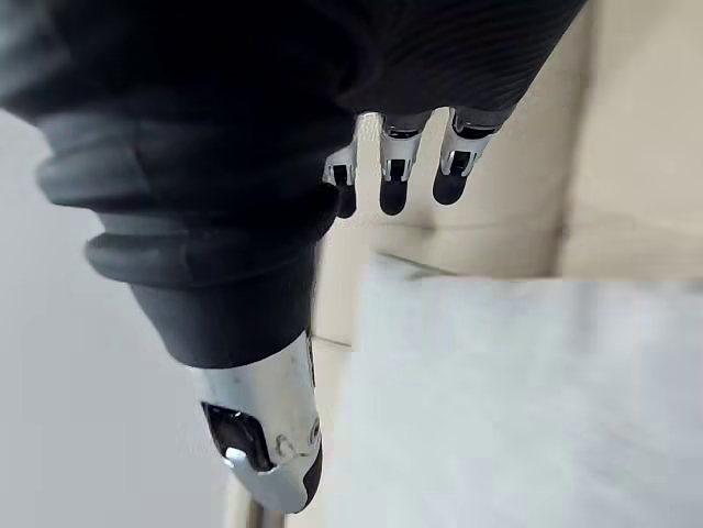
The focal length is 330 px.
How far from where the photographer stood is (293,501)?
87 mm

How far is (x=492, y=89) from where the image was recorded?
6.7cm

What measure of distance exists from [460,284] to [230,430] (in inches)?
12.28

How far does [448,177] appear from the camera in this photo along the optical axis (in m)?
0.171

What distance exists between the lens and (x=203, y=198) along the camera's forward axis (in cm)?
5.1

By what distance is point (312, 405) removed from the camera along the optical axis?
8.2 centimetres

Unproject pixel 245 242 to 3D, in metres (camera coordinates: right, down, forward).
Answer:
(-0.017, -0.006, 0.057)

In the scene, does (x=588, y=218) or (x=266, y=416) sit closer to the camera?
(x=266, y=416)

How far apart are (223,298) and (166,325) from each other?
15 mm

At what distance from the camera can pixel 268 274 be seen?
0.061 metres

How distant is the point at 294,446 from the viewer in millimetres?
79

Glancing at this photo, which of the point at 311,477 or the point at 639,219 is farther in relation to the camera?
the point at 639,219

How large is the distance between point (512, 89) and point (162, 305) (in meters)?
0.088

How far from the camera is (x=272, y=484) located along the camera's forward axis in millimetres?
83

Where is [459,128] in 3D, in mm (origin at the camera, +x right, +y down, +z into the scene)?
(47, -60, 134)

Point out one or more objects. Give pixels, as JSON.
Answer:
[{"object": "grey cushion", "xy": [517, 396]}]

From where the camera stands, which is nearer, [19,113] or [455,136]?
[19,113]
